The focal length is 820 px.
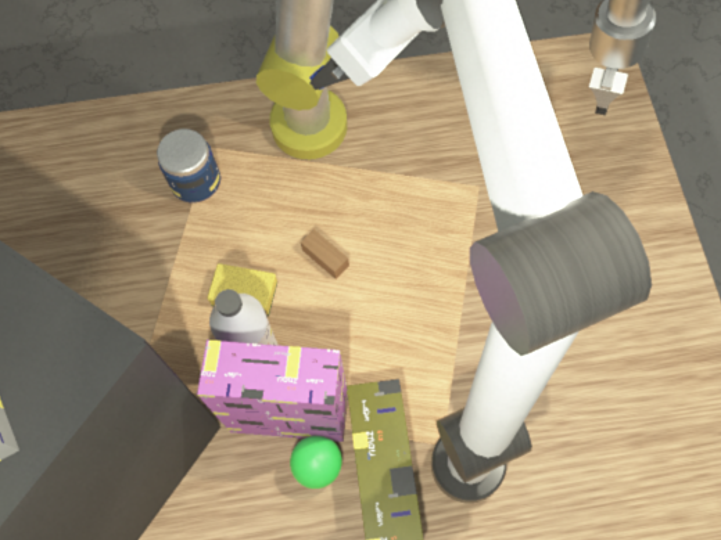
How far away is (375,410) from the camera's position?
1044mm

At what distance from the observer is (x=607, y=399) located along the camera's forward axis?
1.114 metres

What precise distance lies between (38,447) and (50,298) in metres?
0.142

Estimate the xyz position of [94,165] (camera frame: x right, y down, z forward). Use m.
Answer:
(-0.414, -0.163, 1.279)

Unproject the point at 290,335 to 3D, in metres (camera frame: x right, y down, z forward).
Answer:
(-0.098, 0.093, 1.161)

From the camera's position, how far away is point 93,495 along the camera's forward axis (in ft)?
2.803

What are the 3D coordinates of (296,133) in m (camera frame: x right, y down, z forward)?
(-0.098, -0.209, 1.250)

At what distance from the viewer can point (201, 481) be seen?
3.576 feet

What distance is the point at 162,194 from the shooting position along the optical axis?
125.6cm

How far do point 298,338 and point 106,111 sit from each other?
0.503 metres

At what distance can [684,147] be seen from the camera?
2106 millimetres

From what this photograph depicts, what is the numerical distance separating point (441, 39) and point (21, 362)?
68.83 inches

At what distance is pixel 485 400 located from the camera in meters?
0.687

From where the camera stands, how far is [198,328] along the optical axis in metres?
1.169

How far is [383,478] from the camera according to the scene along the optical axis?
1012 mm
